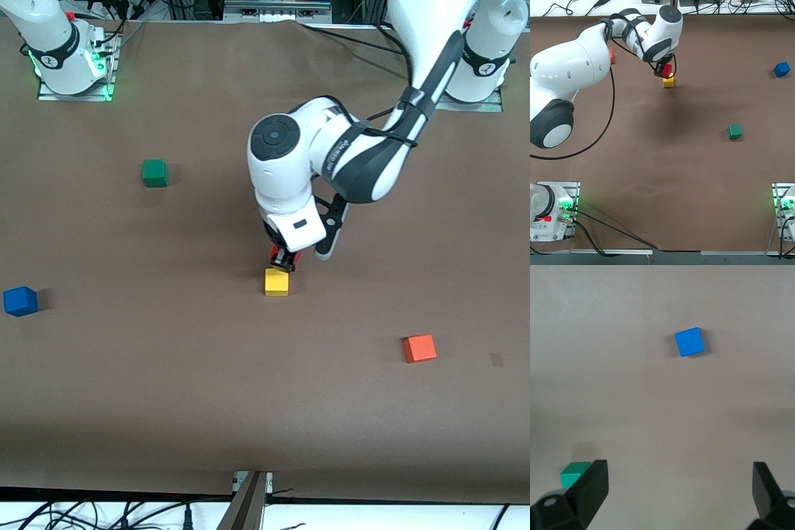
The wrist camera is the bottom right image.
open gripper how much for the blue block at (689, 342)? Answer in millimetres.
55

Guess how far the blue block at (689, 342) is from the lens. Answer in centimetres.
49.4

